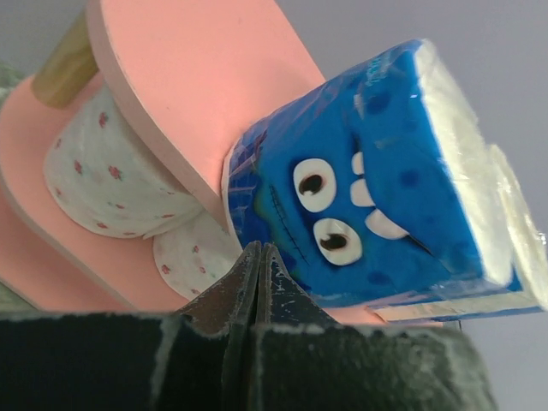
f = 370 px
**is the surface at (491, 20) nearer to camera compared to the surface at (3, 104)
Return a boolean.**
False

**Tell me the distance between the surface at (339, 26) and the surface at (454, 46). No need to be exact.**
134 millimeters

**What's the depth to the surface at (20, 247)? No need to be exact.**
402 millimeters

